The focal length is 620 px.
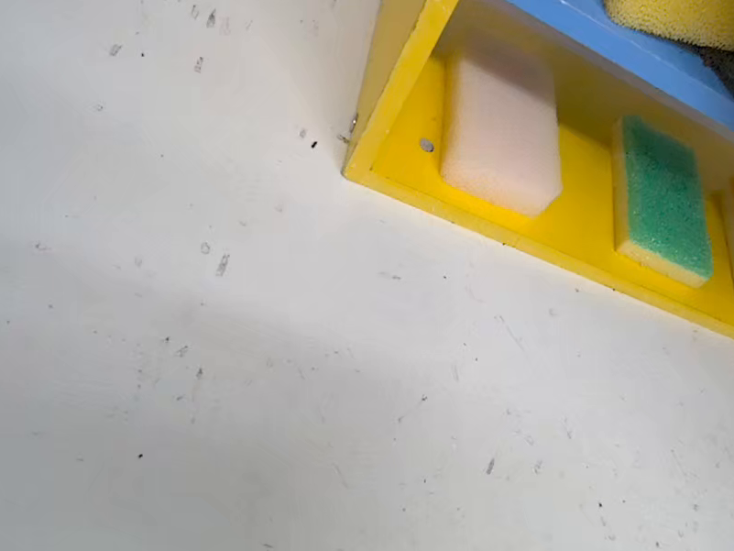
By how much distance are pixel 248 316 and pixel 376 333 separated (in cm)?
6.2

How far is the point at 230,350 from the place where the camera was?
28.7 cm

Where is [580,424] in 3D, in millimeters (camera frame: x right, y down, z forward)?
(122, 78, 333)

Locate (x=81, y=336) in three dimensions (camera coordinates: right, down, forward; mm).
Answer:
(-112, 24, 269)

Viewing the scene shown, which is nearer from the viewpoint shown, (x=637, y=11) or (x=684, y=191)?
(x=637, y=11)

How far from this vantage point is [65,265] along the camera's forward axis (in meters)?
0.28

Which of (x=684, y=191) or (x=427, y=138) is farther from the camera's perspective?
(x=684, y=191)

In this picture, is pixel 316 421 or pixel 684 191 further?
pixel 684 191

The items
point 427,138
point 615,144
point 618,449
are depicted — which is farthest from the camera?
point 615,144

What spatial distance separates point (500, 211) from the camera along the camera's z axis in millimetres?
372

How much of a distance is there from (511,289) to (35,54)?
0.27 meters

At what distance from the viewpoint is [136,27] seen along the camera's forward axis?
0.36 m

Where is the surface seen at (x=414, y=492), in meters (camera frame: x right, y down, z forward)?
(0.023, 0.094, 0.282)

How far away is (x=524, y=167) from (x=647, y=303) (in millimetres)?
129

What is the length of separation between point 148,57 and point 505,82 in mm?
205

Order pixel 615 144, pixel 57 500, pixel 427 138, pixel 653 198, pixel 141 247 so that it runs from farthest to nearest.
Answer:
pixel 615 144 > pixel 653 198 > pixel 427 138 > pixel 141 247 > pixel 57 500

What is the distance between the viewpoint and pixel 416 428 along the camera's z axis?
29.8 cm

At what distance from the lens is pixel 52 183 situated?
29.8 cm

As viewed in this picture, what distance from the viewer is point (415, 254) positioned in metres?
0.35

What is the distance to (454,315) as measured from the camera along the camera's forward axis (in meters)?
0.34

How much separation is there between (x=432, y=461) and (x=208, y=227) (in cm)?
15.0

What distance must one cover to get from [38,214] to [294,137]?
0.427ft

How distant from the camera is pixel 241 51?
0.38m
